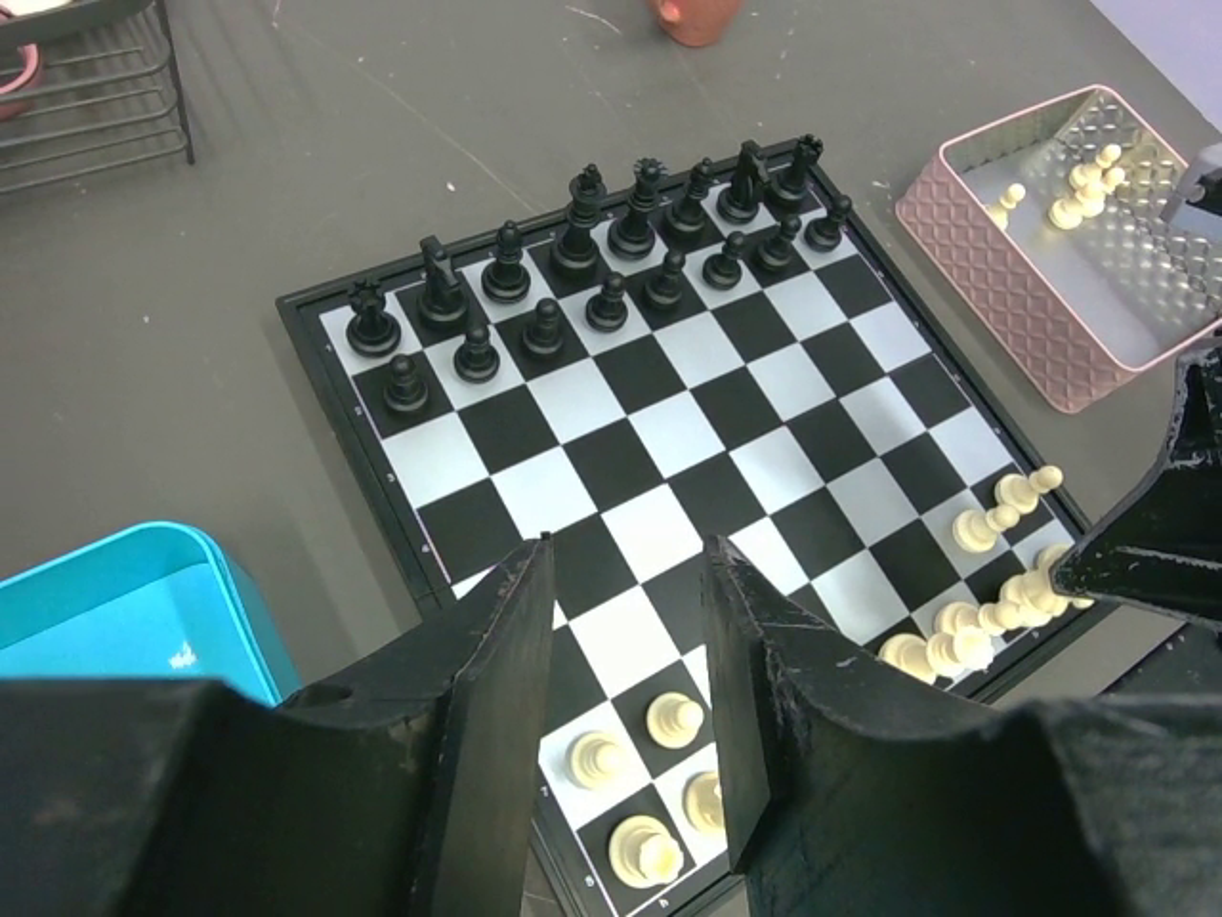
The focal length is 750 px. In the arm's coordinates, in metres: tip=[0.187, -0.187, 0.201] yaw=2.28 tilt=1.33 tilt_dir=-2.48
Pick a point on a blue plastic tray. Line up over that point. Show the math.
Blue plastic tray: at (149, 602)
Spot straight below the gripper: (540, 694)
Error right in the picture ≈ -0.160 m
Error up in the picture ≈ 0.029 m
Picture right, in the arm's axes = (cos(yaw), sin(yaw)) = (cos(2.28), sin(2.28)) = (-0.651, 0.759)
Picture up, in the arm's axes = (-sin(yaw), cos(yaw)) = (-0.759, -0.651)
Move = error right × picture right + error up × picture up = -0.160 × (-0.651, 0.759) + 0.029 × (-0.759, -0.651) = (0.082, -0.140) m
Goal = tip + move = (0.187, -0.187) + (0.082, -0.140) = (0.269, -0.327) m
Length of the move = √(0.082² + (-0.140)²) = 0.162 m
Lined up already (within 0.02 m)? 0.162 ≥ 0.02, so no
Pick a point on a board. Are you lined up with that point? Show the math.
Board: at (795, 415)
Spot straight below the gripper: (540, 694)
Error right in the picture ≈ 0.117 m
Error up in the picture ≈ 0.135 m
Picture right, in the arm's axes = (cos(yaw), sin(yaw)) = (cos(2.28), sin(2.28)) = (-0.651, 0.759)
Picture up, in the arm's axes = (-sin(yaw), cos(yaw)) = (-0.759, -0.651)
Move = error right × picture right + error up × picture up = 0.117 × (-0.651, 0.759) + 0.135 × (-0.759, -0.651) = (-0.179, 0.001) m
Goal = tip + move = (0.187, -0.187) + (-0.179, 0.001) = (0.008, -0.186) m
Length of the move = √((-0.179)² + 0.001²) = 0.179 m
Lined up (within 0.02 m)? 0.179 ≥ 0.02, so no
